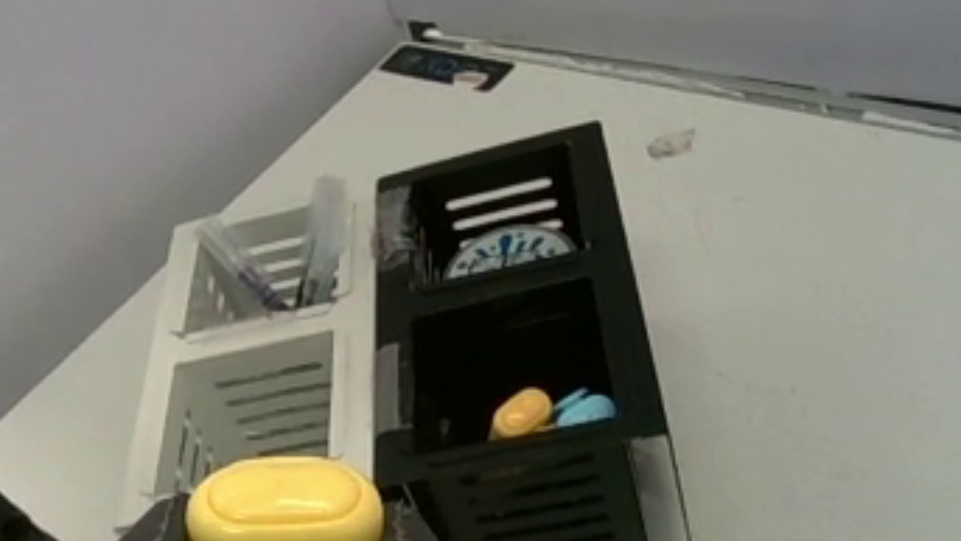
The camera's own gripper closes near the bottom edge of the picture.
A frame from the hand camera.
camera-to-yellow highlighter located at (287, 528) distance (cm): 13
